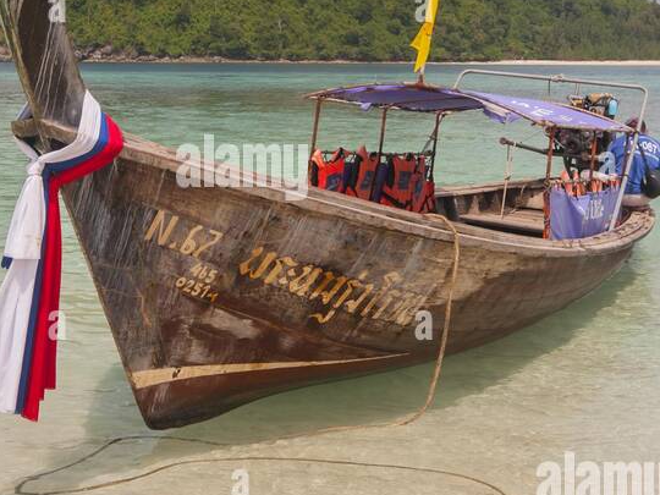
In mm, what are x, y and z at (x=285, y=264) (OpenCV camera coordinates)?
(-262, 98, 5999)

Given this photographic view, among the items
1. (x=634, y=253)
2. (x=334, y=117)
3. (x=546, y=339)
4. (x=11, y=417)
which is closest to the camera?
(x=11, y=417)

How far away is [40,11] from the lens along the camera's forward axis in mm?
4972

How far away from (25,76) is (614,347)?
5983 mm

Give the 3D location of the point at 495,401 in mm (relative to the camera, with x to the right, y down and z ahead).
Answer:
(1184, 1110, 7666)

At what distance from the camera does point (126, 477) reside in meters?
5.95

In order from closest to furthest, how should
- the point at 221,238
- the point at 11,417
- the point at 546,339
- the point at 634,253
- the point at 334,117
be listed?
the point at 221,238 → the point at 11,417 → the point at 546,339 → the point at 634,253 → the point at 334,117

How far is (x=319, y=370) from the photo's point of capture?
680 centimetres

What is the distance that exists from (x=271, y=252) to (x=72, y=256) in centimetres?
652

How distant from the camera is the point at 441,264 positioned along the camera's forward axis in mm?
6757

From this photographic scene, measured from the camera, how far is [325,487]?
5.95 meters

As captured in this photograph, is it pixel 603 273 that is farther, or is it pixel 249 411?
pixel 603 273

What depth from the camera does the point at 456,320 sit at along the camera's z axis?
7.27m

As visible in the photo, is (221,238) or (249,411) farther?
(249,411)

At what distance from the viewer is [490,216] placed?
10.5 meters

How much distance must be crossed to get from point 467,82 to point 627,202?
210ft

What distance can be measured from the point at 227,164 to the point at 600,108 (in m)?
8.47

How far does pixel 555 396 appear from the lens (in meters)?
7.89

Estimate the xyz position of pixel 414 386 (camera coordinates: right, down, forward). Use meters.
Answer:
(0.62, 1.03, 7.82)

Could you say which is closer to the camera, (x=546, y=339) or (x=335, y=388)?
(x=335, y=388)

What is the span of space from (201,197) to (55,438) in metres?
2.04

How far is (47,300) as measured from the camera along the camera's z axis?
201 inches

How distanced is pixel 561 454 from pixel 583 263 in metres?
2.46
